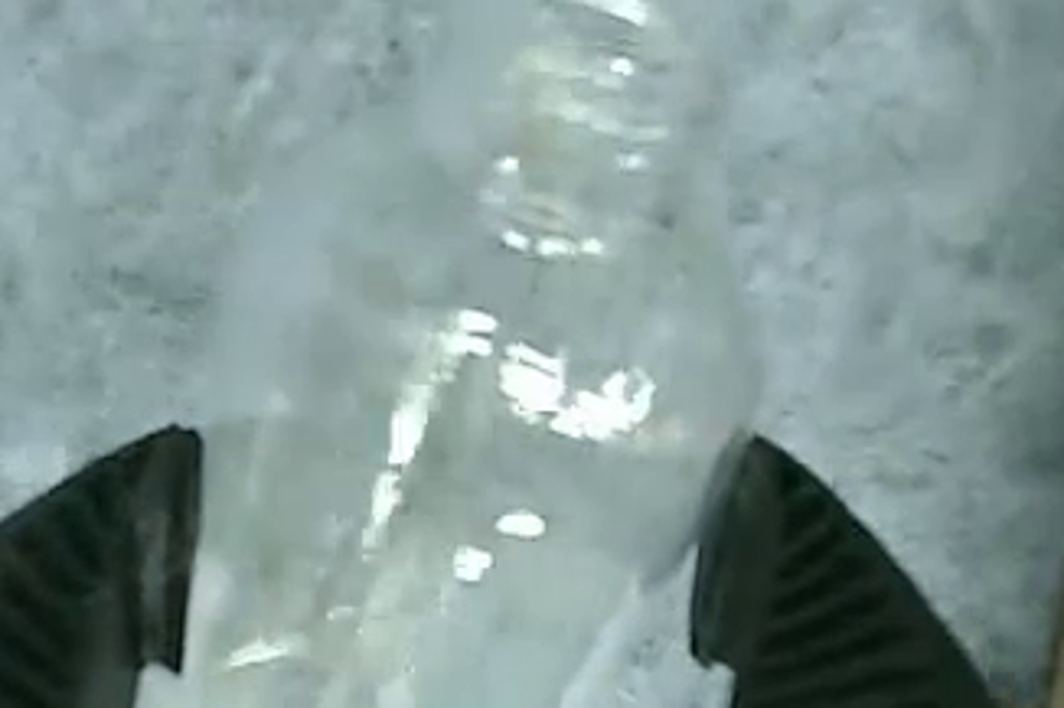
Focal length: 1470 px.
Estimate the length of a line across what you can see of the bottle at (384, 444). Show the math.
Physical size ≈ 5.6 cm
Edge pixels: (218, 334), (636, 611)
Size in pixels = √((636 - 218)² + (611 - 334)²) = 501 px
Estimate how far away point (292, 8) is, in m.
0.133
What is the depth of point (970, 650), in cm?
17.3
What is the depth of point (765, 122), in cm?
13.6
